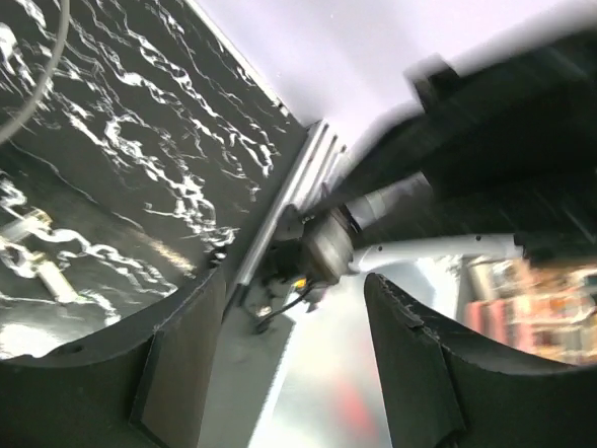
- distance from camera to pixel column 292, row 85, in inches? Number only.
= 29.0
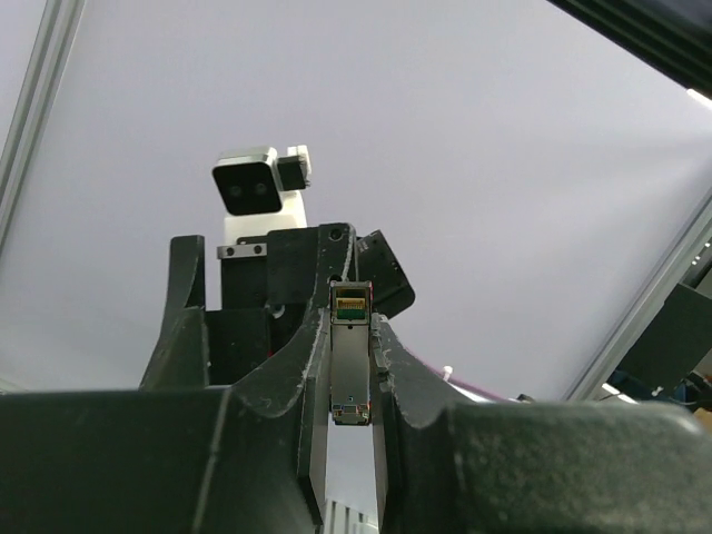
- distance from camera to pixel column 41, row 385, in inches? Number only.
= 31.4
